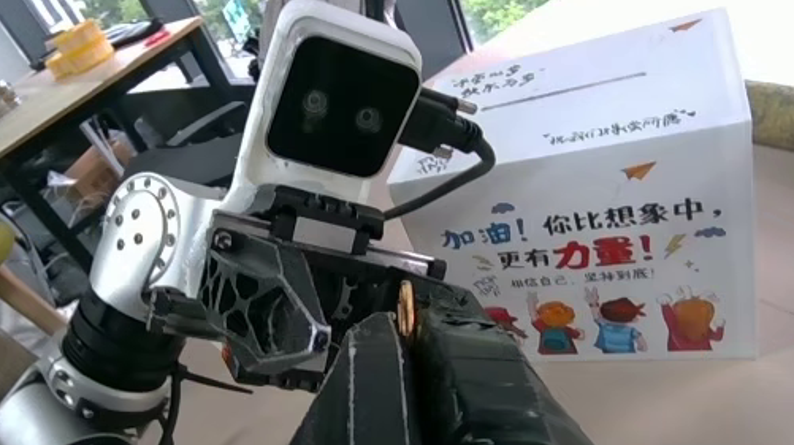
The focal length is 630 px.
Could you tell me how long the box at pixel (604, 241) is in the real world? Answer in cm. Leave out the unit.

17.6

